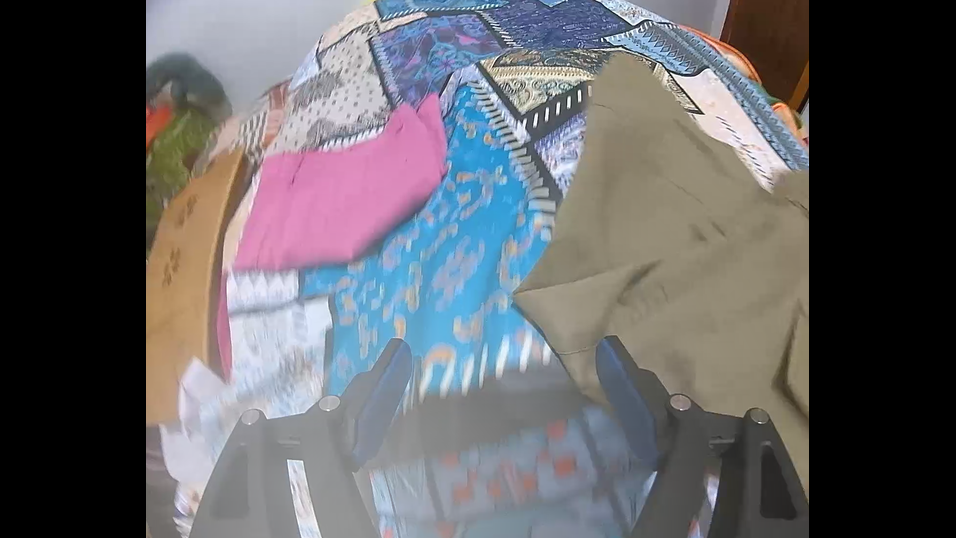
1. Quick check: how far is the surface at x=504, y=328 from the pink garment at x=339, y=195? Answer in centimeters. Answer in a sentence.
In the real scene, the surface at x=504, y=328 and the pink garment at x=339, y=195 are separated by 23.3 centimeters, point to point.
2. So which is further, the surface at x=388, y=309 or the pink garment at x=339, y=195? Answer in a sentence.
Of the surface at x=388, y=309 and the pink garment at x=339, y=195, the camera is farther from the pink garment at x=339, y=195.
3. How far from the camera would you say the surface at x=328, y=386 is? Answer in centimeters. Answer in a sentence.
From the look of it, the surface at x=328, y=386 is 19.8 centimeters from the camera.
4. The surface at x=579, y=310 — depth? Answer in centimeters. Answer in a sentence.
The z-distance from the camera to the surface at x=579, y=310 is 11.2 centimeters.
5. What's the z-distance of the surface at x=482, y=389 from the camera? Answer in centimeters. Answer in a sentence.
The camera is separated from the surface at x=482, y=389 by 11.8 centimeters.
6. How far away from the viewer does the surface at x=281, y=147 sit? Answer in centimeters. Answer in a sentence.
The range from the camera to the surface at x=281, y=147 is 34.1 centimeters.
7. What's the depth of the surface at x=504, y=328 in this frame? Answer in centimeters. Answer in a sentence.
The surface at x=504, y=328 lies at roughly 12.7 centimeters from the camera.
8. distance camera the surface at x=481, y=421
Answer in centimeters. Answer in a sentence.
Measured from the camera, the surface at x=481, y=421 is 11.1 centimeters away.
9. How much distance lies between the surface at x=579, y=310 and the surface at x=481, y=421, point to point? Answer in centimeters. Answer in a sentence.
The segment joining the surface at x=579, y=310 and the surface at x=481, y=421 has a length of 6.0 centimeters.
